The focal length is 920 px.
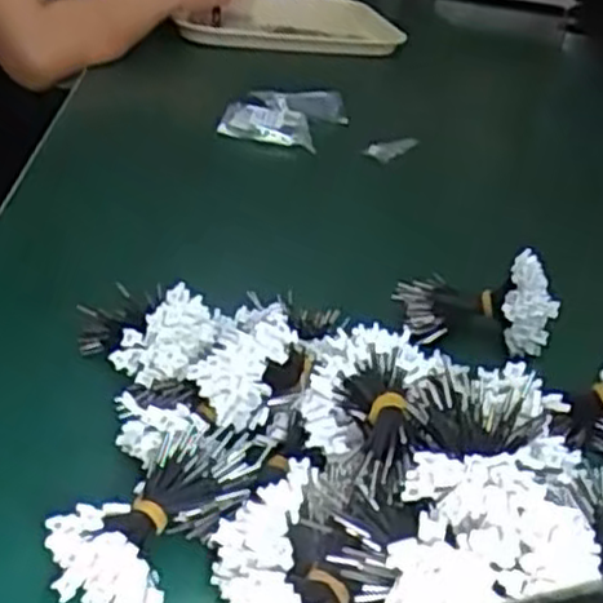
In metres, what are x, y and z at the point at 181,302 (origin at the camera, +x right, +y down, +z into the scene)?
(-0.061, 0.001, 0.465)

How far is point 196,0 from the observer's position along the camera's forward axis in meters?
1.12

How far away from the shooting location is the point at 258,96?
0.90m

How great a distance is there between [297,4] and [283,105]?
45.1 cm

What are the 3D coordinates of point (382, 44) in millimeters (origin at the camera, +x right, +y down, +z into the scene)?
(102, -322, 1162)

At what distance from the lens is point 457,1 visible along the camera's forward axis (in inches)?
61.65

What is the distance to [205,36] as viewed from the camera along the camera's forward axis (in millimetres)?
1086

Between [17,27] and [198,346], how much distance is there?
627mm

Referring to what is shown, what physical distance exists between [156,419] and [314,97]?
0.57m

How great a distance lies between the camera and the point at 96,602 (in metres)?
0.34

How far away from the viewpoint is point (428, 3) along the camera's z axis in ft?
5.19

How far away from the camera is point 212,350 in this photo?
45.6 cm

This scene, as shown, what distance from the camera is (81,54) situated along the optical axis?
945 mm

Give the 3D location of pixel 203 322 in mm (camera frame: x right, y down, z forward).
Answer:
(-50, 11, 464)

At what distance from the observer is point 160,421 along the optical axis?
413 mm
